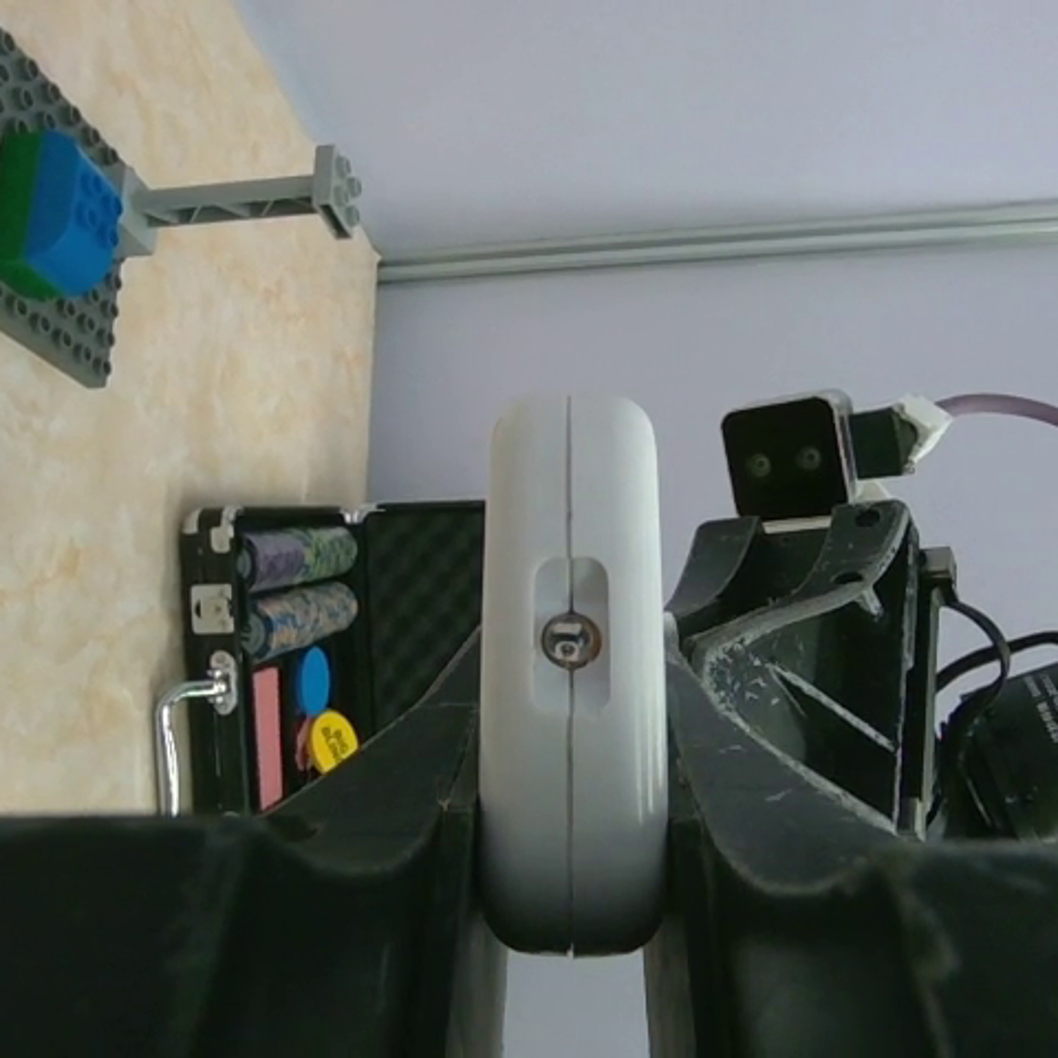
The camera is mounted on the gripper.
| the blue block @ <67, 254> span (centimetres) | 6.0 |
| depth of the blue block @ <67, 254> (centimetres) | 40.4 |
